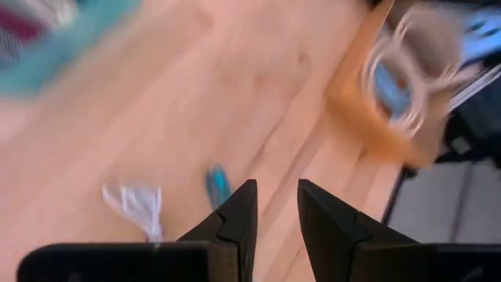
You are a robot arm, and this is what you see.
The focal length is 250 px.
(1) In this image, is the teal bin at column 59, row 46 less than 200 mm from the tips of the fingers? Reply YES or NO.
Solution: NO
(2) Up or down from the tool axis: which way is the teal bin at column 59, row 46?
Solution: up
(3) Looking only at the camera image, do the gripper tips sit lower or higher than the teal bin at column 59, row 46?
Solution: lower
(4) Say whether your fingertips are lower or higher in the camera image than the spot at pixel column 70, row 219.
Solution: higher
